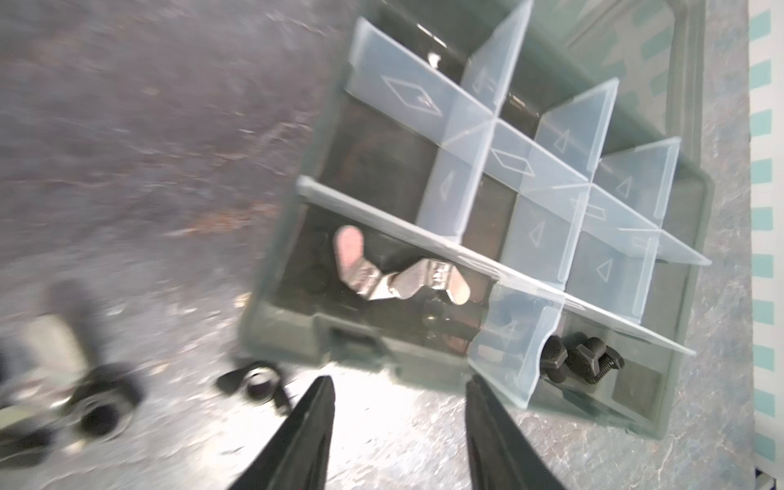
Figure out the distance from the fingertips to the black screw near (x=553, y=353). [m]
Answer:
about 0.171m
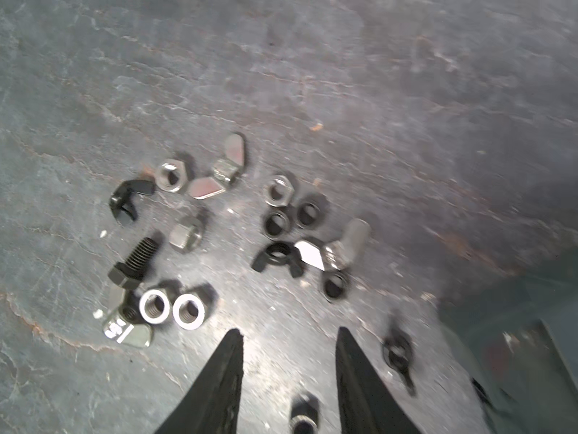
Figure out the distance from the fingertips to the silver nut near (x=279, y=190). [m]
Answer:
about 0.111m
